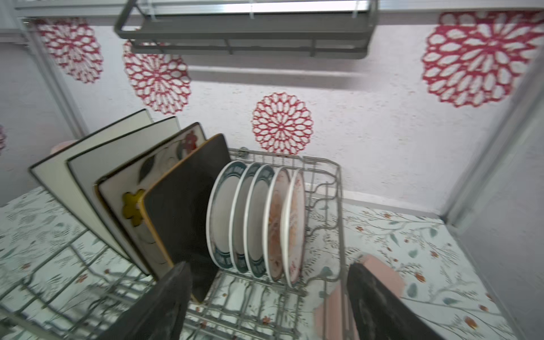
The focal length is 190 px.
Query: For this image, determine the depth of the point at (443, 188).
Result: I'd say 483 mm.
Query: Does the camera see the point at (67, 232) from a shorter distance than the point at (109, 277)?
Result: no
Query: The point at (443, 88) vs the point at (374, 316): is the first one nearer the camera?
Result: no
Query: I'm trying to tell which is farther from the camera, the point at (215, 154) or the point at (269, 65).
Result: I think the point at (269, 65).
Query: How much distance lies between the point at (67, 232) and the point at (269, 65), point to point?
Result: About 584 mm.
